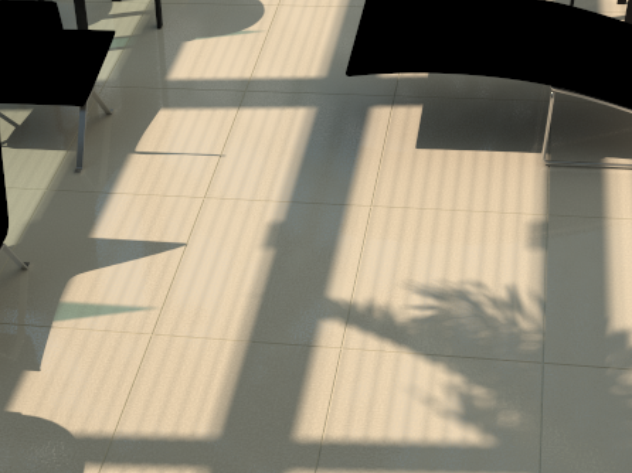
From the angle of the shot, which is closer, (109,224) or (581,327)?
(581,327)

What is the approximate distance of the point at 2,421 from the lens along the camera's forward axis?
16.1ft

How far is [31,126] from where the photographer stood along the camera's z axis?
7.00 meters

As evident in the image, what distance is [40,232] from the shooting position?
6.09 m

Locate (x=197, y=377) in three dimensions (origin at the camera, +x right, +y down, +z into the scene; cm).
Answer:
(-48, 56, 513)

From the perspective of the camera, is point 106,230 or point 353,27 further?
point 353,27

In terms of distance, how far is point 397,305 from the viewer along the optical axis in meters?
5.55

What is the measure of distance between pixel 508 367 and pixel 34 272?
2.21 m

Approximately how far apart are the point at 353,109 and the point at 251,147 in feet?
2.15

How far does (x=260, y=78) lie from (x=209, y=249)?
1747mm

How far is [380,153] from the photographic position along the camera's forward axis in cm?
668

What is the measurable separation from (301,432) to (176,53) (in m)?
3.49

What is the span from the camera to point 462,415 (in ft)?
16.1

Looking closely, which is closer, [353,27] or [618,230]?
[618,230]

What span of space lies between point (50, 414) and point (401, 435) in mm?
1413

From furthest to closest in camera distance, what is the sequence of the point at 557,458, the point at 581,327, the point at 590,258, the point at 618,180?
the point at 618,180 > the point at 590,258 > the point at 581,327 > the point at 557,458

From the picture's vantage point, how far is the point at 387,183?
6.42m

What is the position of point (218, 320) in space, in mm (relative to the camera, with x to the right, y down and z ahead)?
(-418, 355, 5469)

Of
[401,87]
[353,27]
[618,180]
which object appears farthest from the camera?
[353,27]

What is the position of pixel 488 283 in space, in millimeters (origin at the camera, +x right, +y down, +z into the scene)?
(755, 218, 5680)

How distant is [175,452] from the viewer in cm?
473

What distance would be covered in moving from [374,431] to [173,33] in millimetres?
3833

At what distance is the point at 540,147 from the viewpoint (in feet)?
21.9
